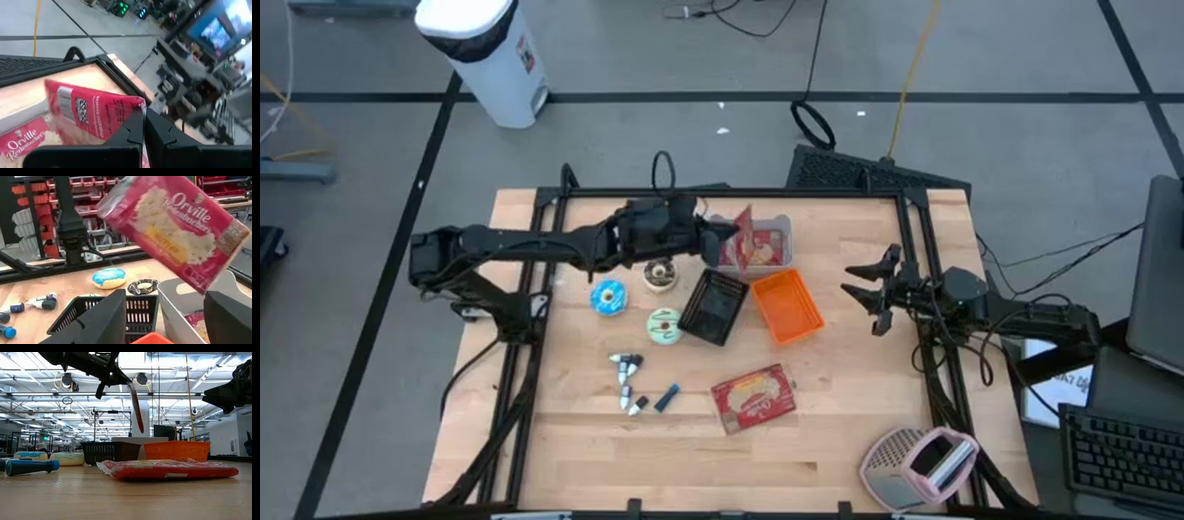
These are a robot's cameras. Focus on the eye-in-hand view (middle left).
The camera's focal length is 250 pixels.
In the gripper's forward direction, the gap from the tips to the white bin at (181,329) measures 15.9 centimeters.
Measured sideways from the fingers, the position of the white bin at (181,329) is 4.0 centimeters to the right.
